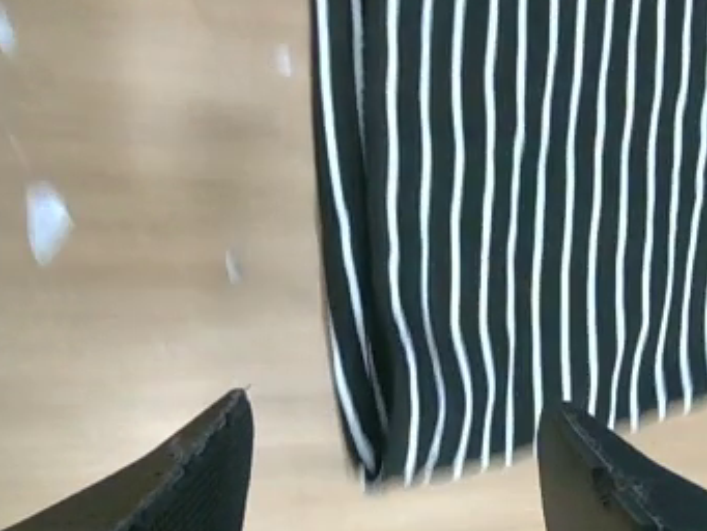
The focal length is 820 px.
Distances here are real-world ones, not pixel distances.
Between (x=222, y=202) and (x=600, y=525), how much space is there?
0.468ft

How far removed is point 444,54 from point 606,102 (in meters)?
0.06

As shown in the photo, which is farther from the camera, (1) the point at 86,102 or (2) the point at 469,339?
(2) the point at 469,339

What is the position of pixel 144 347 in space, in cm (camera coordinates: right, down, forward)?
(-5.5, 2.2, 21.7)

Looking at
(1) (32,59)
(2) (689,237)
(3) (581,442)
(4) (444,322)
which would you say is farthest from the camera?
(2) (689,237)

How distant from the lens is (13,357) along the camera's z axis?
0.683 feet

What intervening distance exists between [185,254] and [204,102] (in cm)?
3.9

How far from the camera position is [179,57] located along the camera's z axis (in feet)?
0.68

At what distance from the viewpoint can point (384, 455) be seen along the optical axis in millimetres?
243

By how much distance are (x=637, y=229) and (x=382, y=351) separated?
0.09 meters

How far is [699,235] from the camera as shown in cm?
26.4

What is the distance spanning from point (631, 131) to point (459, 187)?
0.199ft

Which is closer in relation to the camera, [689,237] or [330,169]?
[330,169]

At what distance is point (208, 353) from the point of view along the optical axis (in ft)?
0.73

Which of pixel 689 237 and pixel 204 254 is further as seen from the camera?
pixel 689 237

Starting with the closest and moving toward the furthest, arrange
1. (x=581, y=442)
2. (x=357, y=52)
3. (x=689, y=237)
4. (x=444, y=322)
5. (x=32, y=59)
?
(x=581, y=442) < (x=32, y=59) < (x=357, y=52) < (x=444, y=322) < (x=689, y=237)

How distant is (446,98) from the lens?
0.23 metres

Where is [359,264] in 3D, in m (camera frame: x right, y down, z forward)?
(0.002, 0.000, 0.230)

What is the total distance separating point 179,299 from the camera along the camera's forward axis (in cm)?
21.8

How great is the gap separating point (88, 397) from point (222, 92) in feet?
0.28

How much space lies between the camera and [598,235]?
0.826 feet

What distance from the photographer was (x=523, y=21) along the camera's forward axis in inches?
9.11

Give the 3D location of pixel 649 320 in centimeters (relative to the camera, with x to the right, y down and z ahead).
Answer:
(9.8, 1.8, 26.2)
